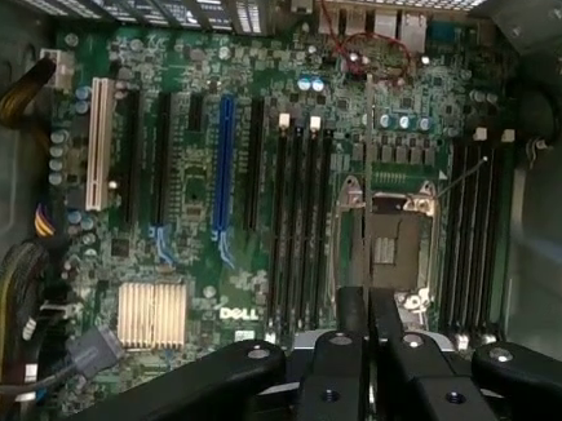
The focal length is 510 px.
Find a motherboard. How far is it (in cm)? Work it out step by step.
Location: (238, 177)
Opposite edges: (277, 37), (286, 346)
Span in the image = √((286 − 277)² + (346 − 37)²) = 309 px
Physical span ≈ 21.8 cm
Depth = focal length × physical span ÷ span in the image = 510 × 21.8 ÷ 309 = 36.0 cm
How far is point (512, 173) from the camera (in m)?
0.38
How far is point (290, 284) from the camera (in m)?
0.36
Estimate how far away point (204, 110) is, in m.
0.35
